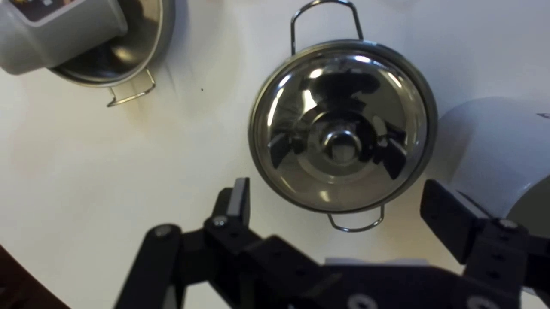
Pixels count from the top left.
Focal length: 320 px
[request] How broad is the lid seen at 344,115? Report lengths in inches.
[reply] 3.6in
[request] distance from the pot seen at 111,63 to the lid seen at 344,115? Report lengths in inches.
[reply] Best guess: 6.5in.
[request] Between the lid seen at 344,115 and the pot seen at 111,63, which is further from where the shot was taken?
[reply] The pot is the more distant one.
